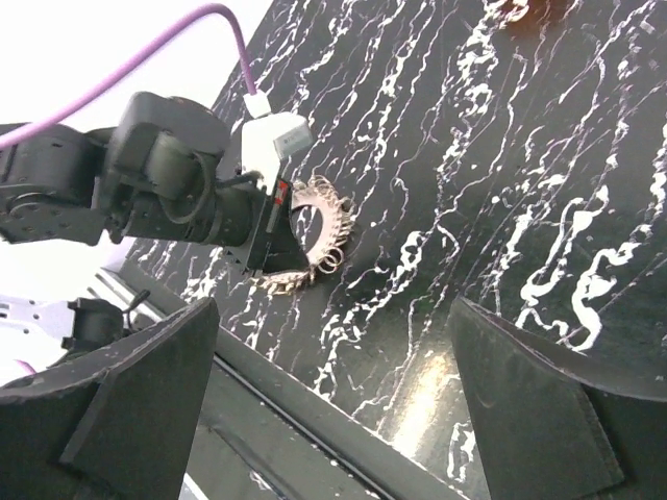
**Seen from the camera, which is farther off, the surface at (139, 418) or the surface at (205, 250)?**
The surface at (205, 250)

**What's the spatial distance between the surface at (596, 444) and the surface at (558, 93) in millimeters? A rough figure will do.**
436 millimeters

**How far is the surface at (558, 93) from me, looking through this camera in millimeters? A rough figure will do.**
410 millimeters

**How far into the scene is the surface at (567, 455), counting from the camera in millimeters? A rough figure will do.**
73 millimeters

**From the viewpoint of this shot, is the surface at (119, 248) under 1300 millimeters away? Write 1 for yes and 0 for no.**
1

